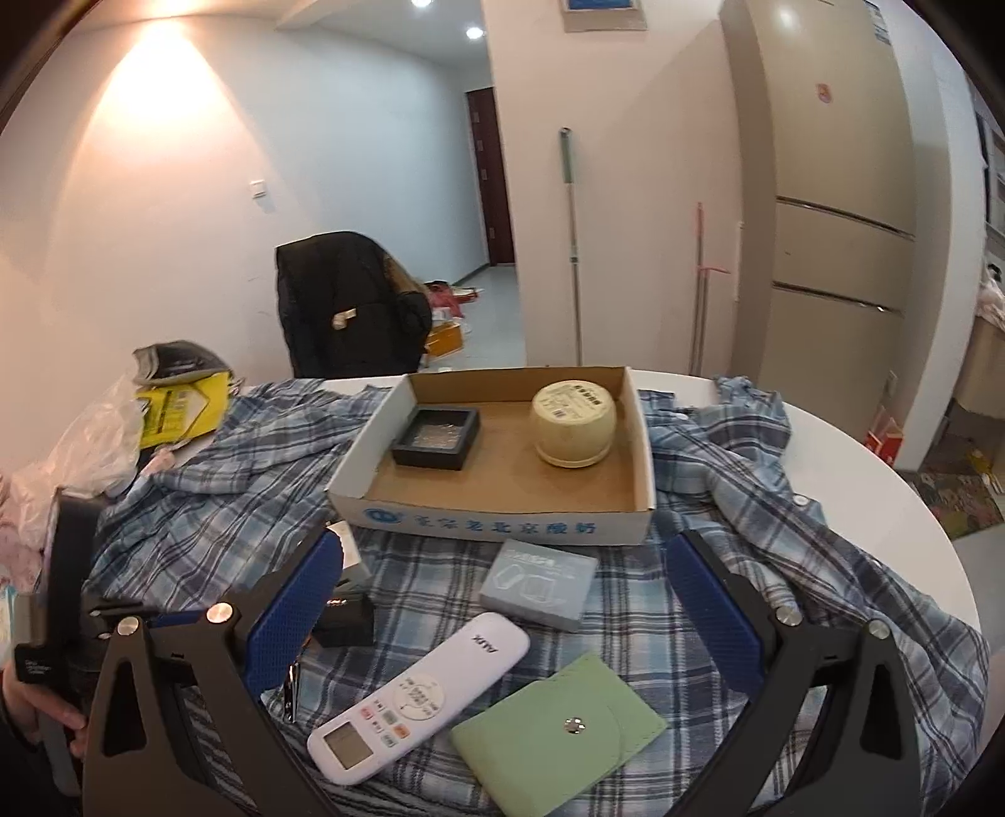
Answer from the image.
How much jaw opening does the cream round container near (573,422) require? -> approx. 0.070 m
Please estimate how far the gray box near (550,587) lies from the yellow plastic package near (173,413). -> approx. 0.632 m
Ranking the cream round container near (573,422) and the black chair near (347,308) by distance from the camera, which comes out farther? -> the black chair
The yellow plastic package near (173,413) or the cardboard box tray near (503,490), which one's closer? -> the cardboard box tray
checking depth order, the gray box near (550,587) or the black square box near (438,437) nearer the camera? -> the gray box
